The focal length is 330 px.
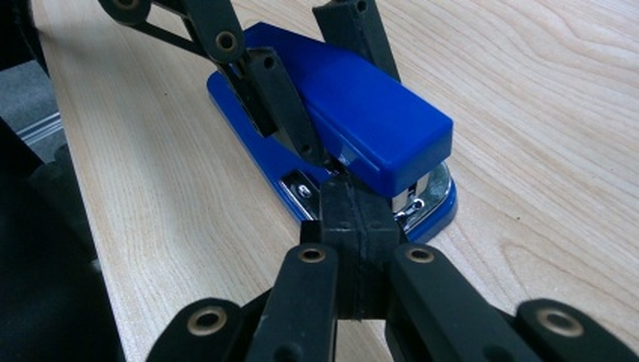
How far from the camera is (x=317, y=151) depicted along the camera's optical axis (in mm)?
100

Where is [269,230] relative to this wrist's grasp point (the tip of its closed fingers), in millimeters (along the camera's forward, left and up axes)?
(21, 29, -14)

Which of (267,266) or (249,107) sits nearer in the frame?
(249,107)

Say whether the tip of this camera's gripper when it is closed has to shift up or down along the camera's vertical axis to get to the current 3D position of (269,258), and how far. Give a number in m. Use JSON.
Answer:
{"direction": "down", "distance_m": 0.024}

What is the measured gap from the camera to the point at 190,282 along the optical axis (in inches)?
4.97

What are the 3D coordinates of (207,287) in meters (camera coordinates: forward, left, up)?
(0.124, 0.042, -0.041)

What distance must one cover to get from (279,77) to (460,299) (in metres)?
0.068

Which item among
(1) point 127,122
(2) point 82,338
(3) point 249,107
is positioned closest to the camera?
(3) point 249,107

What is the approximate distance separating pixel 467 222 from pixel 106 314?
17.9 cm

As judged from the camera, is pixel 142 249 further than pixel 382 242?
Yes

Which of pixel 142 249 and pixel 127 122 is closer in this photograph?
pixel 142 249

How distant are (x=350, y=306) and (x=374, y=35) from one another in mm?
77

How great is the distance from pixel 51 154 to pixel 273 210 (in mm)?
1298

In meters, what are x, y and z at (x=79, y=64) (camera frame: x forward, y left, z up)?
(0.215, 0.159, 0.077)

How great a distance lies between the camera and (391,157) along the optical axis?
77 millimetres

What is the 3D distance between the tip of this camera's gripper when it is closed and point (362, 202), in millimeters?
35

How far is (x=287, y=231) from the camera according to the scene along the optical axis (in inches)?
5.19

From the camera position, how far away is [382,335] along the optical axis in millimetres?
107

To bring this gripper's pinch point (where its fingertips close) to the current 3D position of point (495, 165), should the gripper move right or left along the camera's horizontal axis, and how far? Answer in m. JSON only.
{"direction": "right", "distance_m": 0.064}

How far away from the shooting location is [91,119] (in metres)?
0.184

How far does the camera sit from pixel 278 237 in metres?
0.131

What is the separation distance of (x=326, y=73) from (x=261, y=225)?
0.068 m

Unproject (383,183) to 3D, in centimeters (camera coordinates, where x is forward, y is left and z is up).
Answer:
(7.3, -1.4, -0.1)

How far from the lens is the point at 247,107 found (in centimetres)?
9.8

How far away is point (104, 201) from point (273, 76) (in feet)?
0.381

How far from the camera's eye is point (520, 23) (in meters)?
0.178

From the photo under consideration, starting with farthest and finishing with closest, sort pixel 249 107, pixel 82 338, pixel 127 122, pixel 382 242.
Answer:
pixel 127 122, pixel 82 338, pixel 249 107, pixel 382 242
